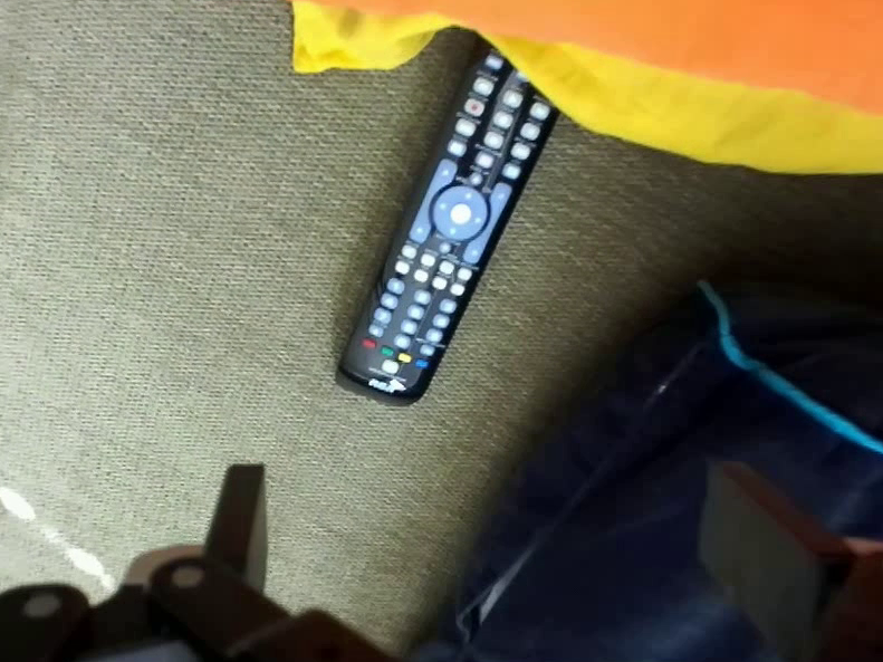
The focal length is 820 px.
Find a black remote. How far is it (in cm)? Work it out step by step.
Location: (450, 231)
Edges: (406, 213), (491, 252)
Apparent span = √((491 - 406)² + (252 - 213)²) = 94 px
Real span ≈ 4.6 cm
Distance from the camera = focal length × real span / apparent span = 820 × 4.6 / 94 = 40.1 cm
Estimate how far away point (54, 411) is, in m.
0.481
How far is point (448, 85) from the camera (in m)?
0.386
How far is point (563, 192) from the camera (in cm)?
40.5
